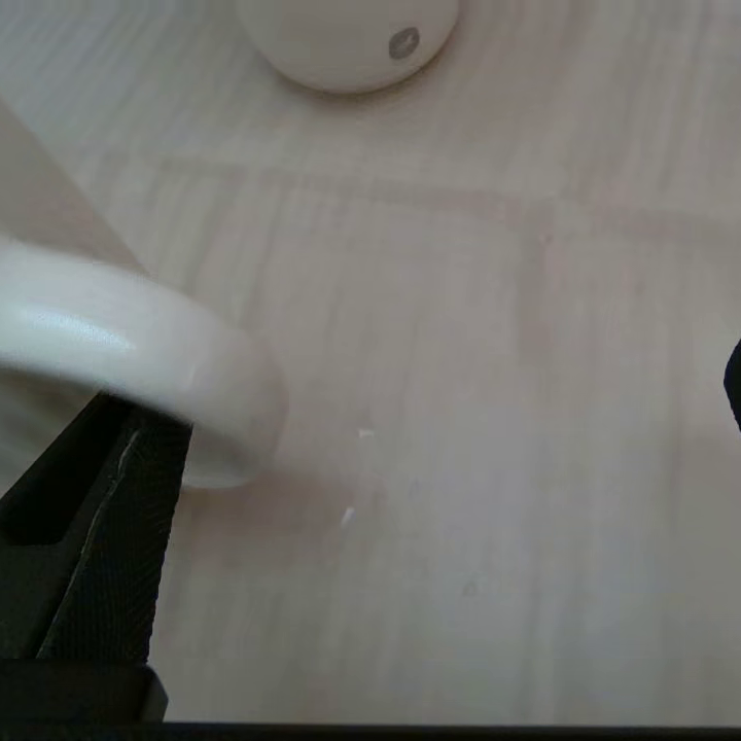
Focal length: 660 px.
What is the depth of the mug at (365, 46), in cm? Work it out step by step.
Physical size ~ 5.5 cm
Edge pixels: (256, 46), (440, 46)
Apparent size = 440 - 256 = 184 px
Distance from the camera = focal length * physical size / apparent size = 660 * 5.5 / 184 = 19.7 cm
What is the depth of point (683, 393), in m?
0.156
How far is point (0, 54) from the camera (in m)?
0.223
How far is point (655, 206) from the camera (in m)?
0.178
